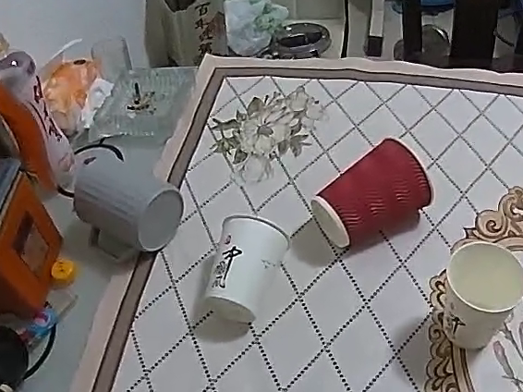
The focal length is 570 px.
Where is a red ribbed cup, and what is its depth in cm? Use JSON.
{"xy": [385, 190], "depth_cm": 55.1}
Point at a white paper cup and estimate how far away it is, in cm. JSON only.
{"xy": [252, 244], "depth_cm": 52.9}
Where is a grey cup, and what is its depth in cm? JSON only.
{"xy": [134, 211], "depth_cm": 55.6}
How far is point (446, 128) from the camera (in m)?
0.683
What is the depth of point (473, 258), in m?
0.471
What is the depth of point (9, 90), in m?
0.554
